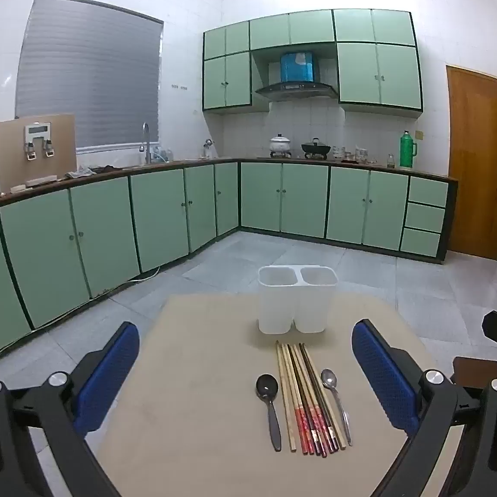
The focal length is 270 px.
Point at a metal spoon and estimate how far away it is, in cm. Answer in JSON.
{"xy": [327, 376], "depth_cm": 39.3}
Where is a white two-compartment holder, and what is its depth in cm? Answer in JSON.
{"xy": [294, 294], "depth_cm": 46.5}
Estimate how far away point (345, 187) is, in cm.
217.2
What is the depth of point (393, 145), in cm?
223.8
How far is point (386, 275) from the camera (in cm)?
180.4
